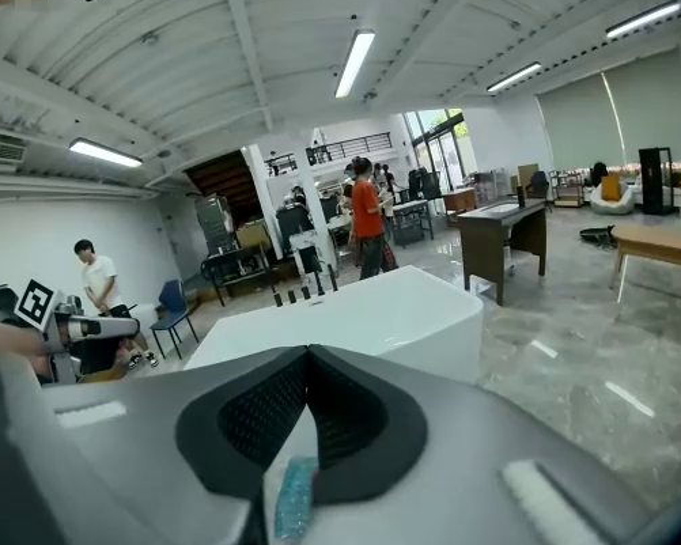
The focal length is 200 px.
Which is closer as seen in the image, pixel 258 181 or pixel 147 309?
pixel 147 309

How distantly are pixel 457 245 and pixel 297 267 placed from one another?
2856mm

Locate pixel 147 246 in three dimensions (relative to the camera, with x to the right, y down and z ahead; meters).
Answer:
(-4.272, -0.463, 3.399)

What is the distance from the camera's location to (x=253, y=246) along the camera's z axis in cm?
316.5

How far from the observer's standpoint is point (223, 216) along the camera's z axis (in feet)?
11.59

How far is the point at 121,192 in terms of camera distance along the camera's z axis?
2.31 m

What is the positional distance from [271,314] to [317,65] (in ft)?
9.60

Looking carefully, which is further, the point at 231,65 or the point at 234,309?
the point at 234,309

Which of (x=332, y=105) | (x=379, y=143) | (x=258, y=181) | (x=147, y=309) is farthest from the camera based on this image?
(x=379, y=143)

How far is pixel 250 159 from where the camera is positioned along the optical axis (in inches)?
133.74

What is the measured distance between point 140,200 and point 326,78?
15.404 feet

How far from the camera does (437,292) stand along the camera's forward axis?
3.687 feet

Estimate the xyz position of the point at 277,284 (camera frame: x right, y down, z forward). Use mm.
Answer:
(-1141, 239, 3678)

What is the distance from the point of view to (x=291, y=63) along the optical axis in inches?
64.85

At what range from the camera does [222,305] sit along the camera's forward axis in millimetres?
3250

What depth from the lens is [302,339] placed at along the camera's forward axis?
139.7 centimetres

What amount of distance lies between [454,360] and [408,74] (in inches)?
156.50

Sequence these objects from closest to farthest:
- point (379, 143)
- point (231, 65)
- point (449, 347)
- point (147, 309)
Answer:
point (449, 347)
point (231, 65)
point (147, 309)
point (379, 143)

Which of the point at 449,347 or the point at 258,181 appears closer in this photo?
the point at 449,347

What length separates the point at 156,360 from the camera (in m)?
1.88

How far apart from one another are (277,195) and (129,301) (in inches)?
165.77

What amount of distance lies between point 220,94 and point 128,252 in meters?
3.52

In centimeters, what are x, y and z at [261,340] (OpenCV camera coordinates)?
(-53.7, 48.6, 135.3)
